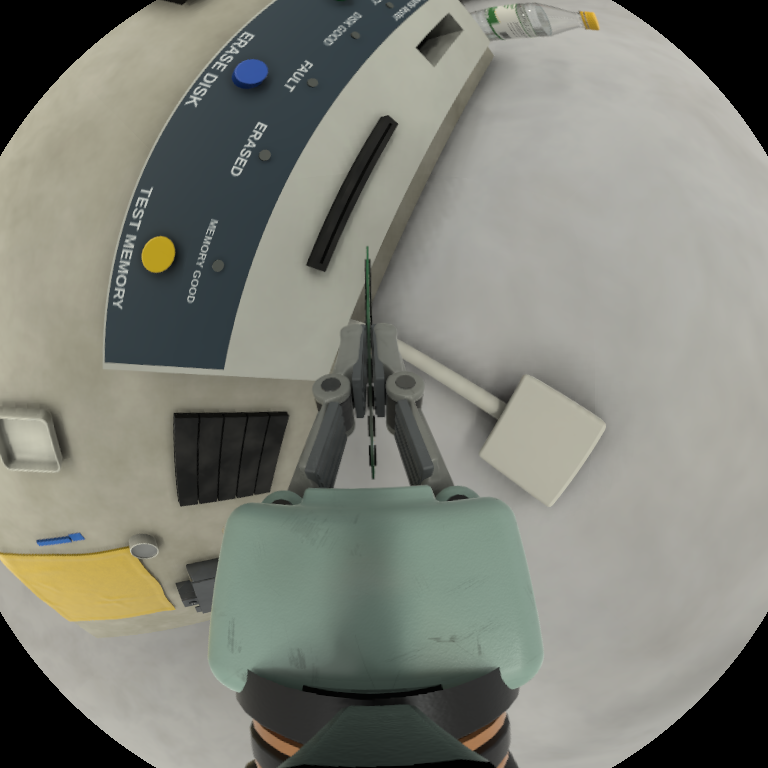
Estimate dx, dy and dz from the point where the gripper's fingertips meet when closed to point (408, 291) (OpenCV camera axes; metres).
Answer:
(0.037, -0.100, 0.179)

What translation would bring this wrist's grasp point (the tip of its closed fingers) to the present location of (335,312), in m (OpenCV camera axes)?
(-0.035, -0.049, 0.091)

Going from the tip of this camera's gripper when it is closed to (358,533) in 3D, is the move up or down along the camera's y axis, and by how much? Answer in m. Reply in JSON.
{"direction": "down", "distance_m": 0.044}

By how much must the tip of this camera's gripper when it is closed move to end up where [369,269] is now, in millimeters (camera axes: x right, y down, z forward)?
(-1, -56, 18)

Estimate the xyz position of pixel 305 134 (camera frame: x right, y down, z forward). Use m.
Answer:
(-0.054, -0.171, 0.123)

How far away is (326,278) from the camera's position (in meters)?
0.20

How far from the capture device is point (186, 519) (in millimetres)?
292

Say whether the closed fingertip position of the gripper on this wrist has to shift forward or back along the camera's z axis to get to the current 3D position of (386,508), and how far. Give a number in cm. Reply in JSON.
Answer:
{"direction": "back", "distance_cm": 8.0}

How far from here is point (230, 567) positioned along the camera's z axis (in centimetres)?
4.1

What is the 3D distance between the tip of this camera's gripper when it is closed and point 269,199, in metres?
0.13

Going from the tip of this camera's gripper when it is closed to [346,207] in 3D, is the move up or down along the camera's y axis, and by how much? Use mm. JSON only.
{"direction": "up", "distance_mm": 119}

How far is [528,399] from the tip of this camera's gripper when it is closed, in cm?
13.2

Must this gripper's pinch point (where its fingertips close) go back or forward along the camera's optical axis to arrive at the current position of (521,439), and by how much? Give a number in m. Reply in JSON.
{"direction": "forward", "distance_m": 0.054}

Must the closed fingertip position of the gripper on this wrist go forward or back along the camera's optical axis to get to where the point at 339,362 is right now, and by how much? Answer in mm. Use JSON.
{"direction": "back", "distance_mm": 21}

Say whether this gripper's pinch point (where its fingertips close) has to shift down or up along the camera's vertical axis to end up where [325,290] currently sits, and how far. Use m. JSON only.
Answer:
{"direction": "up", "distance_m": 0.064}

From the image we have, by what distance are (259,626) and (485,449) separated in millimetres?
207

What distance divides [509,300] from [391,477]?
244 mm

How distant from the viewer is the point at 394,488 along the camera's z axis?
0.205 ft

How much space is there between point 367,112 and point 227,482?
0.44m

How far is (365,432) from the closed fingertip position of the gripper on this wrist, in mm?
232
